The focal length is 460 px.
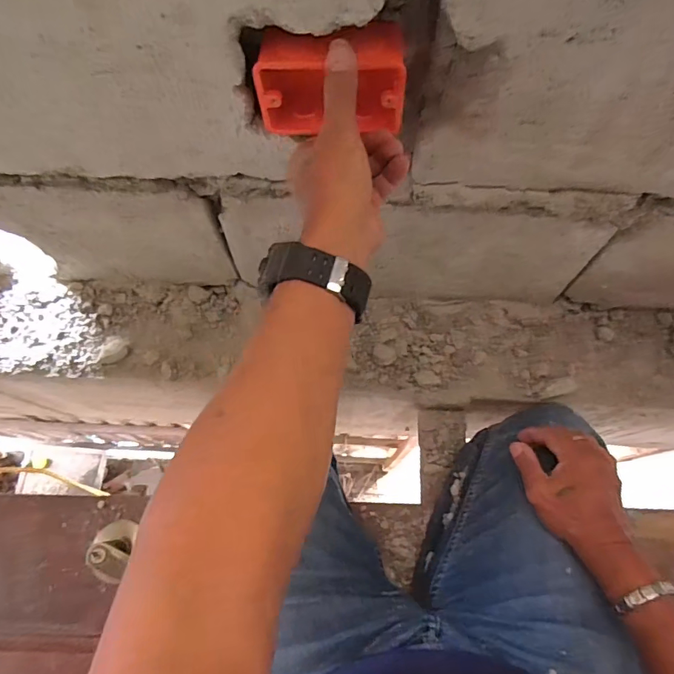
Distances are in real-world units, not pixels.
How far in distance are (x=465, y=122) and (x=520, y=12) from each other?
0.092m

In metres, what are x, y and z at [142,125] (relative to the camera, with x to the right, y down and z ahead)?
(-0.157, -0.171, 0.375)

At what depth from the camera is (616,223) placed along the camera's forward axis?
17.47 inches

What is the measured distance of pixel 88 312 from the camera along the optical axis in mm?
637

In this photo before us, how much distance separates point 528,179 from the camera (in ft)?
1.322

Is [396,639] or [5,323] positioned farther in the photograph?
[5,323]

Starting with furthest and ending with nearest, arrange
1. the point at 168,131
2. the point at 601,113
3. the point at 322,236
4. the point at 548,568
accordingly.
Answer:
the point at 548,568 → the point at 168,131 → the point at 601,113 → the point at 322,236

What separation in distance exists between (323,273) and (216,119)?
0.177 meters

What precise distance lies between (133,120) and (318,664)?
44.8cm

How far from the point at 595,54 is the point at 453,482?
43.8 centimetres

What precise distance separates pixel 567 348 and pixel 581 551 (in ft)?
0.951

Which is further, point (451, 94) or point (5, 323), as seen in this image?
point (5, 323)

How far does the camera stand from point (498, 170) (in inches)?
15.63

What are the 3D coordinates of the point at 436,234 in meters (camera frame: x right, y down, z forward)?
(0.106, -0.109, 0.495)

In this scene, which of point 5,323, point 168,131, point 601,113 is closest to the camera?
point 601,113

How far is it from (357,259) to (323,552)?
297 mm

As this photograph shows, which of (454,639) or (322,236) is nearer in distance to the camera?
(322,236)

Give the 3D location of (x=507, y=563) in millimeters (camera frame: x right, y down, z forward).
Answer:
(159, 212, 435)

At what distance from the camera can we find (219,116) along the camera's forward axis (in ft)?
1.175

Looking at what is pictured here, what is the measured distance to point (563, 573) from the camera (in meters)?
0.412

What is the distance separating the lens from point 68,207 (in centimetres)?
48.5

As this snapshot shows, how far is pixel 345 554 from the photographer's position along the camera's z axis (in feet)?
1.490

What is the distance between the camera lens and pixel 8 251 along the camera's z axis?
612 mm
